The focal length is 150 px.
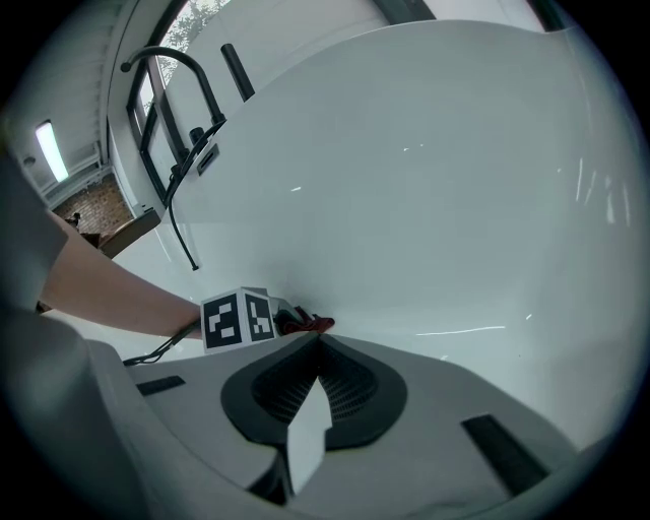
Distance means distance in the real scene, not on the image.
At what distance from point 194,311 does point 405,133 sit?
13.25 inches

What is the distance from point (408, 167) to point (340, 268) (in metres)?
0.176

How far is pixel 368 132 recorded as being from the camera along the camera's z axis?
15.4 centimetres

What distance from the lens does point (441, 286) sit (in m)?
0.192

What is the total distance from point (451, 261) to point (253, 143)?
360mm

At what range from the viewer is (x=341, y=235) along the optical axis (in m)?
0.226

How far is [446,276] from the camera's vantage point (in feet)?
0.606

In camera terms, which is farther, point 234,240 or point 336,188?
point 234,240

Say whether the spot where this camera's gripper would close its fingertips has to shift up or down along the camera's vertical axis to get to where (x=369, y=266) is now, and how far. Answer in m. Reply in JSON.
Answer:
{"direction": "up", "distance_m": 0.041}

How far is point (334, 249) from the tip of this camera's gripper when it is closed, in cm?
15.2

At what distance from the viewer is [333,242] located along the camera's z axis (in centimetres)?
23.6

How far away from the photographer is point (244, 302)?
0.140 metres

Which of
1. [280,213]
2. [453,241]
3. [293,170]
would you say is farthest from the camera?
[280,213]

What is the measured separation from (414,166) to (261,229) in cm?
27.1

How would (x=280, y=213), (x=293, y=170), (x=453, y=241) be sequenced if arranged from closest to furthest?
1. (x=453, y=241)
2. (x=293, y=170)
3. (x=280, y=213)

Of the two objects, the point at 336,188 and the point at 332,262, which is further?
the point at 332,262

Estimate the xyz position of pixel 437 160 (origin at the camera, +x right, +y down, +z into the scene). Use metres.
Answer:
(0.135, -0.115, 0.138)

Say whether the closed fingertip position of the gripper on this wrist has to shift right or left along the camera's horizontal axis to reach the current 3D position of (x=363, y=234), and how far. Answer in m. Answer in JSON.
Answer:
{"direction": "right", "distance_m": 0.064}

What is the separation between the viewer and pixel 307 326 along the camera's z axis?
0.277 meters

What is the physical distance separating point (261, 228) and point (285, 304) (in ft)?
0.504

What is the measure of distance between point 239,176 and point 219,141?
100 mm

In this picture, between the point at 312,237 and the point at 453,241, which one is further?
the point at 312,237

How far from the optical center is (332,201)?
0.211 meters

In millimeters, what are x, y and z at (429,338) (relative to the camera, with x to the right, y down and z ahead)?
(193, 147, 228)

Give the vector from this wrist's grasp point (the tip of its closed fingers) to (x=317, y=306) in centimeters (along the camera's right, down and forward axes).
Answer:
(-0.5, 4.6, 20.1)

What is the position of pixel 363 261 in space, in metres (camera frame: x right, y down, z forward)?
(0.061, 0.005, 0.229)

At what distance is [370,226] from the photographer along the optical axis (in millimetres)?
204
